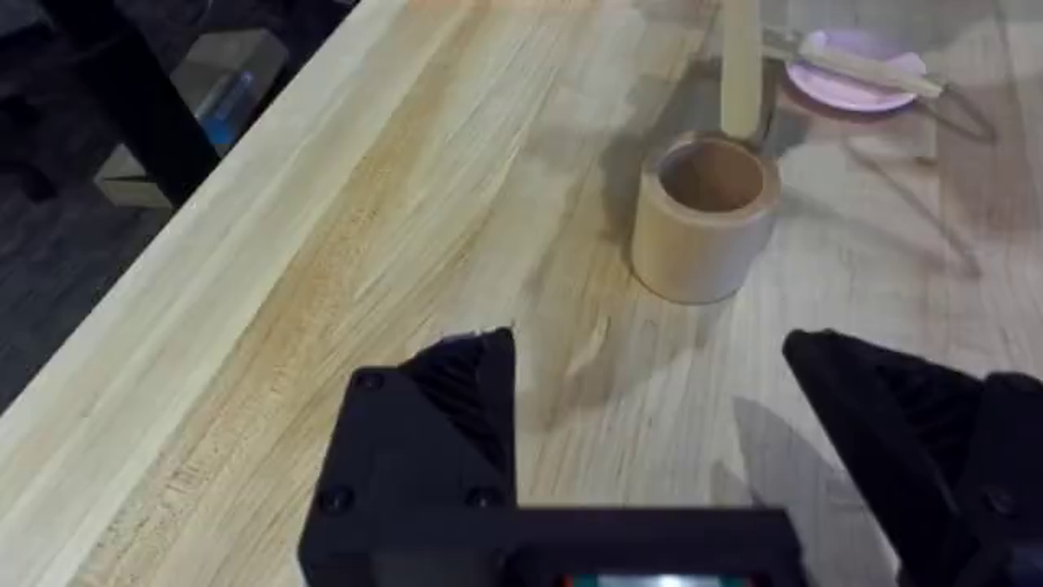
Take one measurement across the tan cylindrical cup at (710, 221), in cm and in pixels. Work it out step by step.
True size ≈ 5.8 cm
Endpoints: (637, 207), (770, 234)
Size in the image = sqrt((770 - 637)^2 + (234 - 207)^2) = 136 px
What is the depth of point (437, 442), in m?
0.154
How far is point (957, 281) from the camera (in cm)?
28.3
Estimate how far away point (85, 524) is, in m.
0.247
